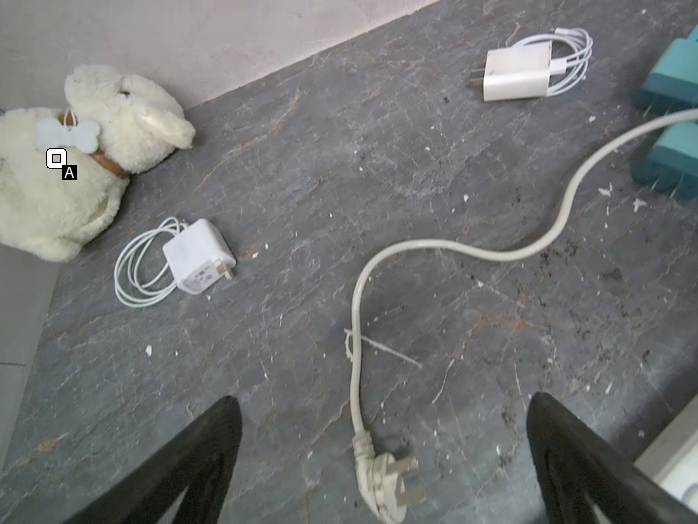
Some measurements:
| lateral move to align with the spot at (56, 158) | 13.5 inches left. |
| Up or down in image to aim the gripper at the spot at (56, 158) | Up. |
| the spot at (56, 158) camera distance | 12.1 inches. |
